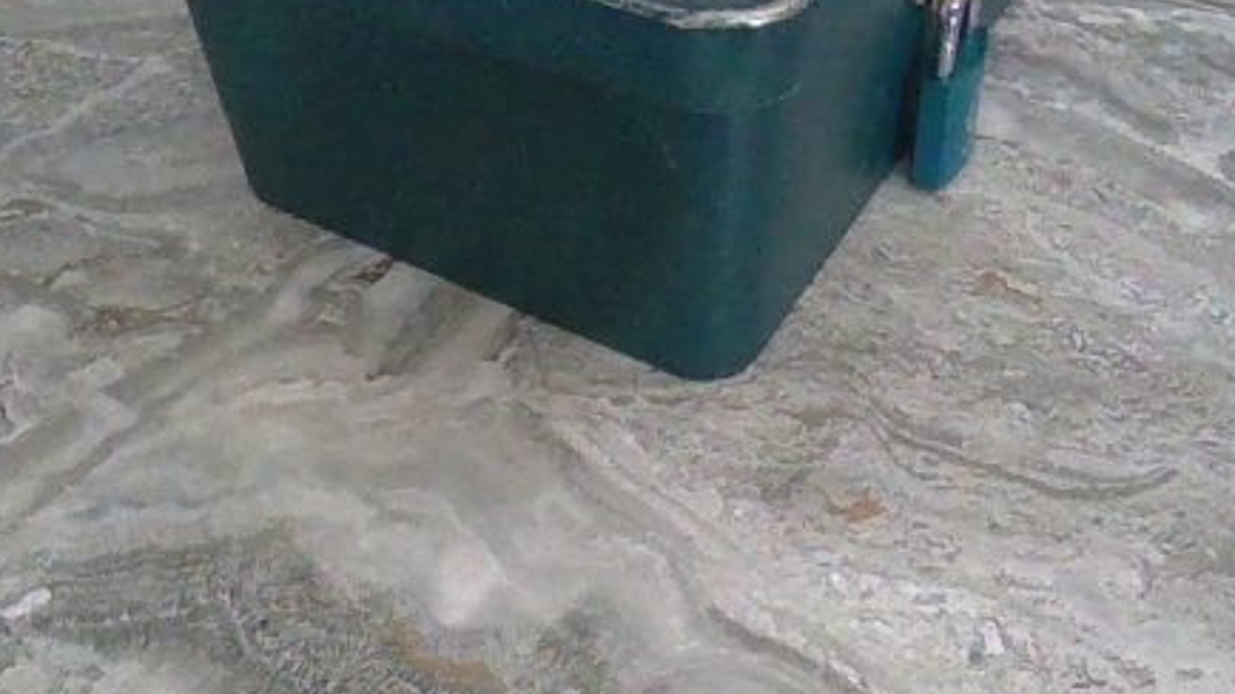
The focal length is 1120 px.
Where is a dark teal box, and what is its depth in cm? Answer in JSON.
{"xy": [519, 95], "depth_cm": 17.4}
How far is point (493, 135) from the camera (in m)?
0.184
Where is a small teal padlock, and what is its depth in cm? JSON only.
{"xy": [949, 66], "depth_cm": 21.0}
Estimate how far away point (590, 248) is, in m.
0.192
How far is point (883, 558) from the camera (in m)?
0.180
